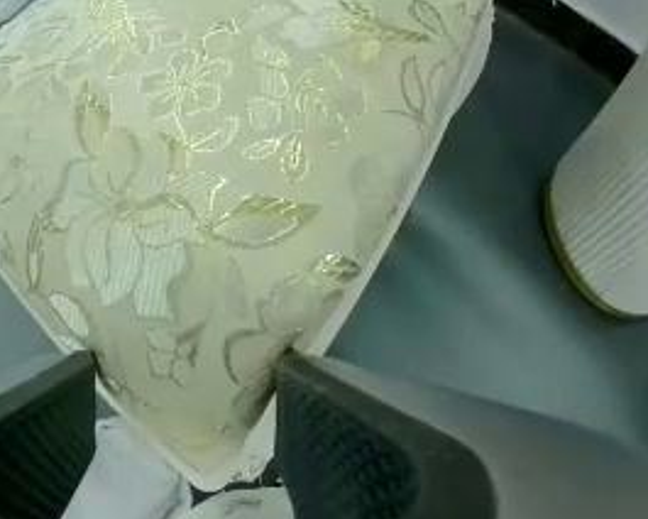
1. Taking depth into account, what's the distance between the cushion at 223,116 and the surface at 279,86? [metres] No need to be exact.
0.02
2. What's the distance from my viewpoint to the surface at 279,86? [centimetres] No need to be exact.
11
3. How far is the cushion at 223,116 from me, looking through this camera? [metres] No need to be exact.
0.11
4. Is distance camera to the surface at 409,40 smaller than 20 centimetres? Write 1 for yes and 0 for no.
1
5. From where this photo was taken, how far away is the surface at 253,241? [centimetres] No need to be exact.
10
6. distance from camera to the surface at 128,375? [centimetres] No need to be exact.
9
